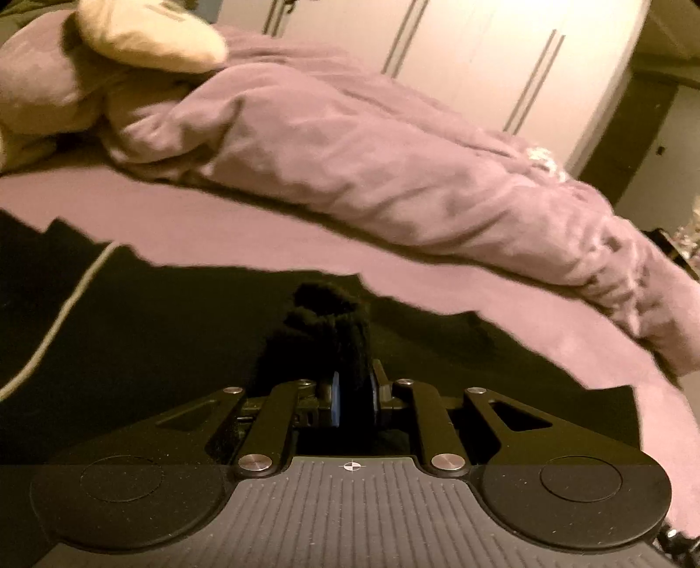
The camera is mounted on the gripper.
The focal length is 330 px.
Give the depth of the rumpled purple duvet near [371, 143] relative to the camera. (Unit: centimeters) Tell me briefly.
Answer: About 39.4 centimeters from the camera.
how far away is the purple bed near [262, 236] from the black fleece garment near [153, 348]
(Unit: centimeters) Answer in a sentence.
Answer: I'd say 19.3 centimeters.
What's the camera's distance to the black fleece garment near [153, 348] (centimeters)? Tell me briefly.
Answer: Around 18.8 centimeters.
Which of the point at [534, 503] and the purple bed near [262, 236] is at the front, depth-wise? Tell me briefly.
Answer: Looks like the point at [534, 503].
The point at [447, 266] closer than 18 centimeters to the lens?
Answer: no
